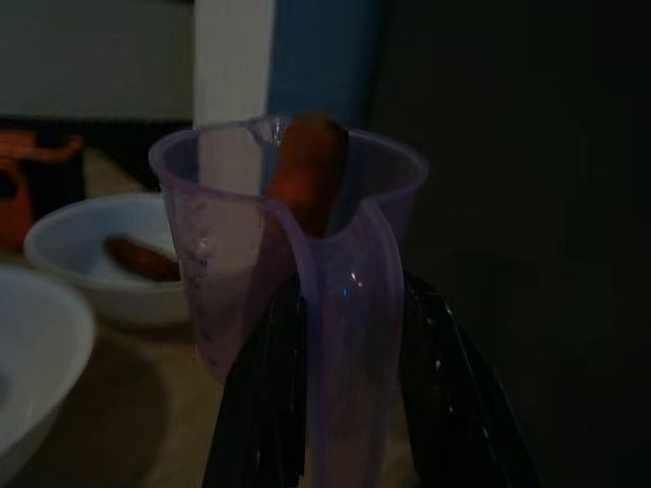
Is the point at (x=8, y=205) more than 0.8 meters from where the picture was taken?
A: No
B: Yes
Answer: A: No
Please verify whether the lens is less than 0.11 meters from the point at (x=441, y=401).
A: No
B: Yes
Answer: B: Yes
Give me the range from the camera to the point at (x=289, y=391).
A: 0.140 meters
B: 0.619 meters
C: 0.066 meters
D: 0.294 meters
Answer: C: 0.066 meters
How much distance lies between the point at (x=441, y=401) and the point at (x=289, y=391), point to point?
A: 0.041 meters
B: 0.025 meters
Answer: B: 0.025 meters
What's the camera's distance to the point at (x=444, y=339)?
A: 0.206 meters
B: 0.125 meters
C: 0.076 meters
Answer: C: 0.076 meters
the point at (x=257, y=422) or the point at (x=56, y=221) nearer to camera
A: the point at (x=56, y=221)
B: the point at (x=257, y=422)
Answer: B: the point at (x=257, y=422)
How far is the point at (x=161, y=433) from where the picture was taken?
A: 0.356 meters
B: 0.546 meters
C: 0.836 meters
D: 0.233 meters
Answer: D: 0.233 meters
